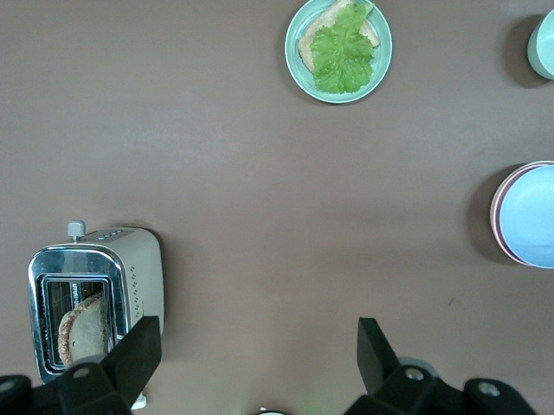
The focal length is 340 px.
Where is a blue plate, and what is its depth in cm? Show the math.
Pixel: (535, 217)
Edges: (526, 173), (526, 262)
Size in pixels = 262 - 173 = 89 px
Physical size ≈ 17.4 cm
Depth = focal length · physical size / size in pixels = 340 · 17.4 / 89 = 66.5 cm
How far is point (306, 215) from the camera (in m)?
0.679
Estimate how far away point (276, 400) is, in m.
0.730
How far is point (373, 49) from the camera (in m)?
0.608
